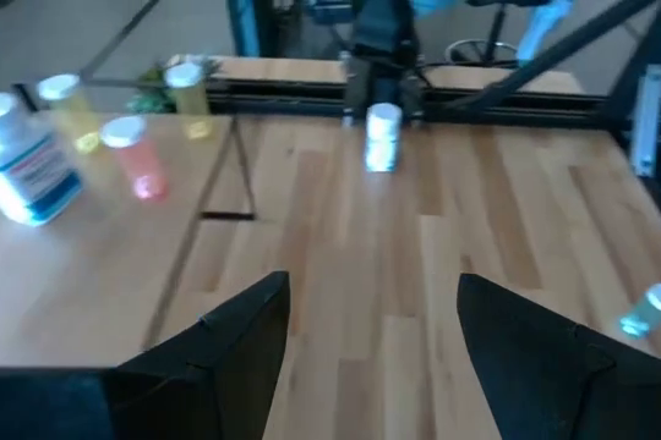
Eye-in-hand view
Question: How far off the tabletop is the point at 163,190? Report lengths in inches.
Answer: 5.8

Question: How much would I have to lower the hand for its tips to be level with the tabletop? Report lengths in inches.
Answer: 11.0

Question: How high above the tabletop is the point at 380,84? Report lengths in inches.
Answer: 2.2

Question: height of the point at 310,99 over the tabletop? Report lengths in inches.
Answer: 0.6

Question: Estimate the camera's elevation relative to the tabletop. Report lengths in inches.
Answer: 14.8

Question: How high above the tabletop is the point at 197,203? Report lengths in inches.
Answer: 5.8

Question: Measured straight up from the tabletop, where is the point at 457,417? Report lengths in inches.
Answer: 0.0

